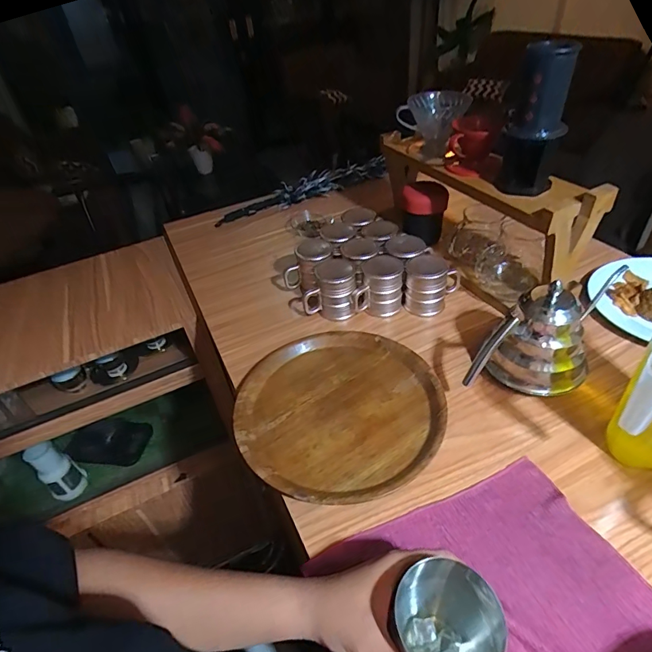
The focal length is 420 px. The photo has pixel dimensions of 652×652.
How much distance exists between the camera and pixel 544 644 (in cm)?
37.9

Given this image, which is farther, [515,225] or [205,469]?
[205,469]

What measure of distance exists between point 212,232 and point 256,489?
2.389 feet

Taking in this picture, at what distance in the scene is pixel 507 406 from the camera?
1.932ft

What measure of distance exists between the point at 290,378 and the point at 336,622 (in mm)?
350

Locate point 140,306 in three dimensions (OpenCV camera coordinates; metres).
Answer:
(-0.408, -0.042, 0.924)

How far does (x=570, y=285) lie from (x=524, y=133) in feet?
0.924

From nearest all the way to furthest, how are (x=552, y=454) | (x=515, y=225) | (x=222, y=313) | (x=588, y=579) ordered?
1. (x=588, y=579)
2. (x=552, y=454)
3. (x=515, y=225)
4. (x=222, y=313)

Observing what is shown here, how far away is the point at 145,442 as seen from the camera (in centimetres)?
110.6

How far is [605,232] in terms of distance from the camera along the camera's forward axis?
2.202 meters

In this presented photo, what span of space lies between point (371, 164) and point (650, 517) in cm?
95.9

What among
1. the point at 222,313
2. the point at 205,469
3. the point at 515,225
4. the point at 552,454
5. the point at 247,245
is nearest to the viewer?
the point at 552,454

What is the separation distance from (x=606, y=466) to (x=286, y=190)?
2.854ft

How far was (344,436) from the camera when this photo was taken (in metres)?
0.564

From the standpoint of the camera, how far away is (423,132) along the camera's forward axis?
2.591 ft

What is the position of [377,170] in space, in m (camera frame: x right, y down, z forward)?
(0.138, -0.418, 1.132)

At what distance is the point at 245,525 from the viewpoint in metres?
1.222

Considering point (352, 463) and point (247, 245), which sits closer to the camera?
point (352, 463)

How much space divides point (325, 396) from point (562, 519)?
0.324 m

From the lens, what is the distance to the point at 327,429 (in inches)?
22.65

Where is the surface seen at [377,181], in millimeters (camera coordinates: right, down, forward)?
(138, -391, 1134)

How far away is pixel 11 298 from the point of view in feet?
3.477
